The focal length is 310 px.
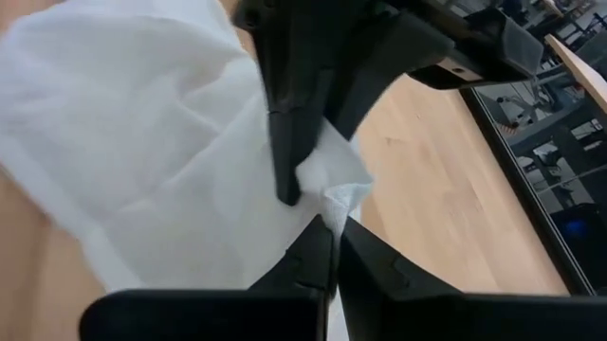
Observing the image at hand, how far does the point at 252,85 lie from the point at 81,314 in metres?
0.183

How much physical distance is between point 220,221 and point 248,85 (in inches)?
4.38

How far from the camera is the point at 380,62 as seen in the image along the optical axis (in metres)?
0.113

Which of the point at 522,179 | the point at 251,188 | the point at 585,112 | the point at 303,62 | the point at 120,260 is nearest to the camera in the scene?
the point at 303,62

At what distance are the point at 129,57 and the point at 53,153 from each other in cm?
8.1

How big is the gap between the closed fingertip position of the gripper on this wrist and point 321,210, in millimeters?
8

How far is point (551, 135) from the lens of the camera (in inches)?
88.03

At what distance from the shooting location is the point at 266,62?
0.406 ft

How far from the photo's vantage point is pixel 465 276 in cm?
30.1

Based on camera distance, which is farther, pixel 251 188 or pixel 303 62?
pixel 251 188

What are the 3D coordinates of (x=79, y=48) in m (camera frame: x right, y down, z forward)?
(-0.142, -0.077, 0.190)

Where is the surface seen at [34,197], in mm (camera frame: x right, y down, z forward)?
(-138, 13, 154)

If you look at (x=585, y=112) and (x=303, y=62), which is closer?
(x=303, y=62)

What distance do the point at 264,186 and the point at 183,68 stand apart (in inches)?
4.19

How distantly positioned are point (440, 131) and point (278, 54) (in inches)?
14.55

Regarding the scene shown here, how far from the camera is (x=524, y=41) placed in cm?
13.0

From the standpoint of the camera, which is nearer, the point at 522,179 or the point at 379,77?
the point at 379,77

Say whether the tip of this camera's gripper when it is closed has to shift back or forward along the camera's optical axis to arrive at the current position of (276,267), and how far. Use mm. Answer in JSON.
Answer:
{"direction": "back", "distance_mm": 43}

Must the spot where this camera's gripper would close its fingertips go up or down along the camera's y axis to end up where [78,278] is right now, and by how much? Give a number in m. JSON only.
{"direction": "down", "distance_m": 0.033}

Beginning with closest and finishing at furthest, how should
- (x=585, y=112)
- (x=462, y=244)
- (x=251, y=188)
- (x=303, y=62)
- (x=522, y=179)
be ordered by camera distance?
(x=303, y=62) < (x=251, y=188) < (x=462, y=244) < (x=522, y=179) < (x=585, y=112)

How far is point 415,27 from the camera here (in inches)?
4.21

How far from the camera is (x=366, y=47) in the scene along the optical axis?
0.110m

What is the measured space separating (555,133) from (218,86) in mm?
2739

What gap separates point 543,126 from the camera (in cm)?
213.1

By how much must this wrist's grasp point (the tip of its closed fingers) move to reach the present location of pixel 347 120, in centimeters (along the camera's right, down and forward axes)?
(0.5, -3.8, 0.9)

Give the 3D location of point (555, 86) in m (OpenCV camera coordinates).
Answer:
(2.629, -0.901, 3.215)

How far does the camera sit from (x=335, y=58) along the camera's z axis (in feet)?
0.362
